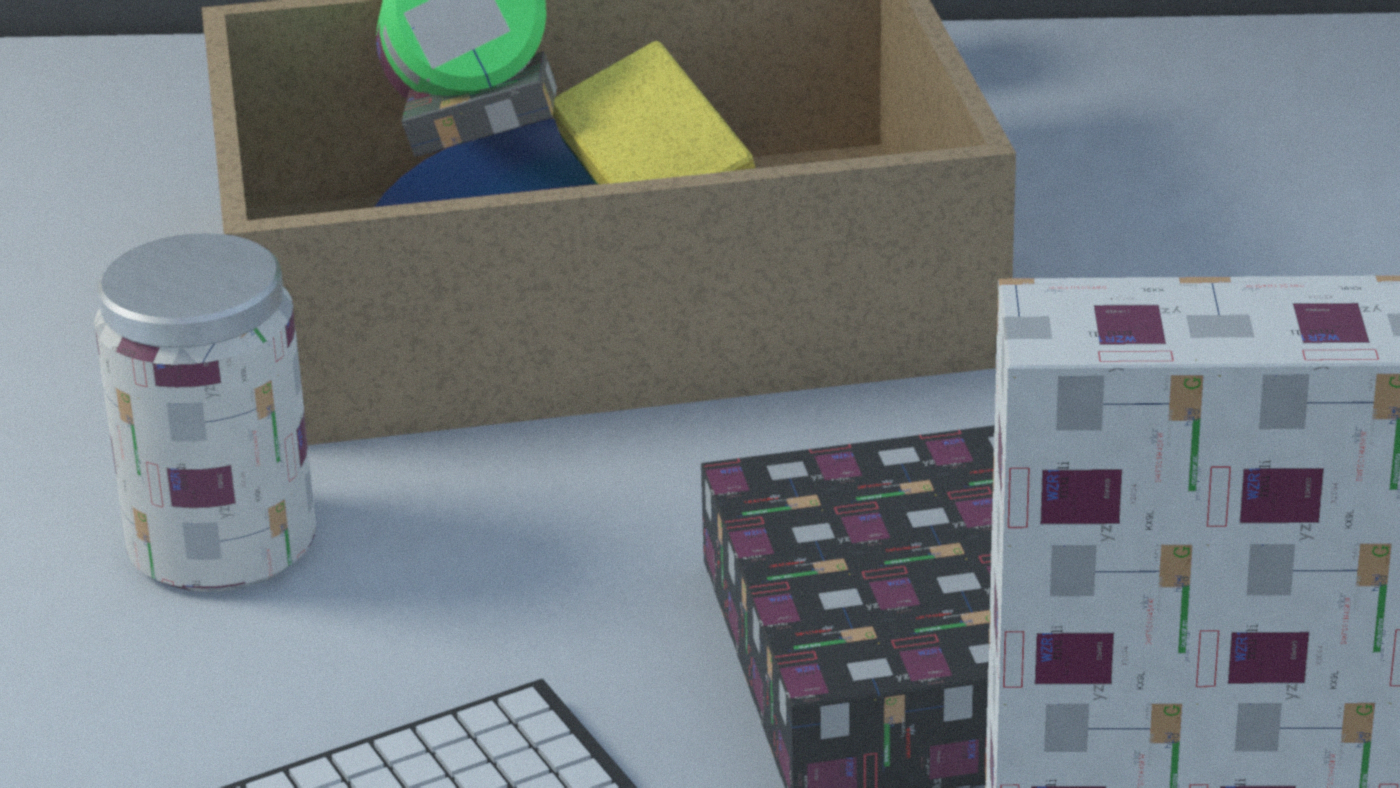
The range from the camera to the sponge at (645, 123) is 1.63 metres.
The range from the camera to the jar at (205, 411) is 1.40 metres.
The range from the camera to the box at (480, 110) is 1.62 metres.
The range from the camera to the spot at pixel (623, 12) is 1.75 metres.
